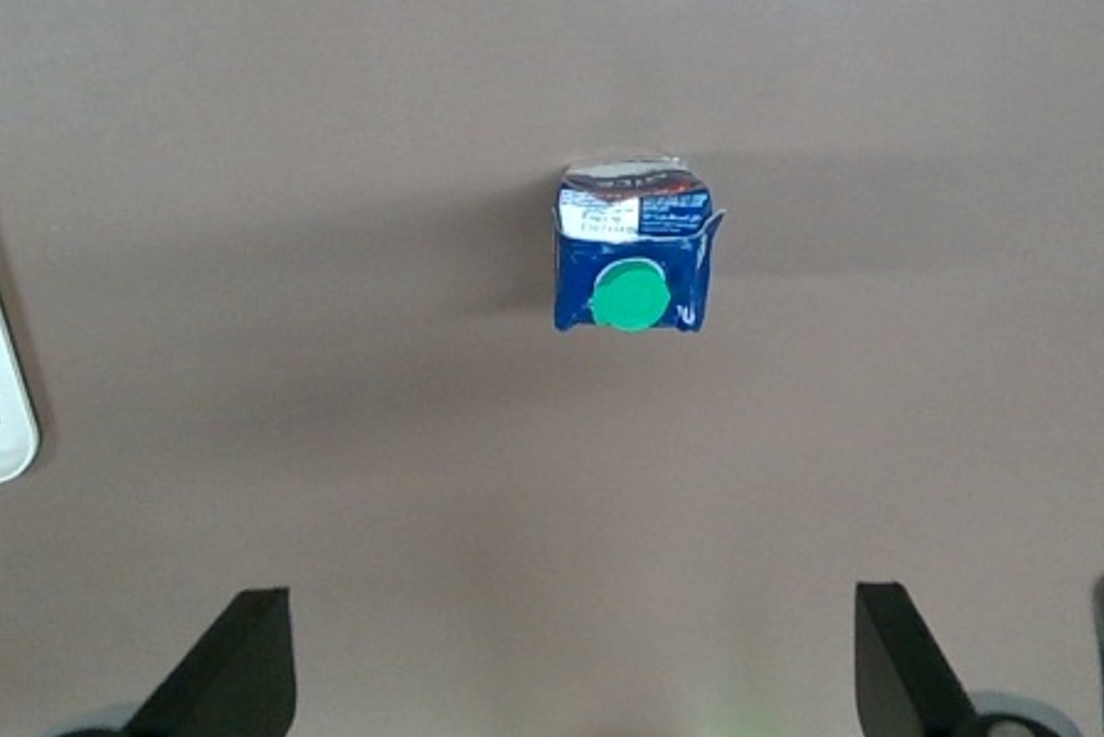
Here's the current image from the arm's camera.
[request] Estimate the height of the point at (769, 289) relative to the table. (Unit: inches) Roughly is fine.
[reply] 0 in
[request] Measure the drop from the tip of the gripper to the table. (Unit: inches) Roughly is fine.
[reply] 18 in
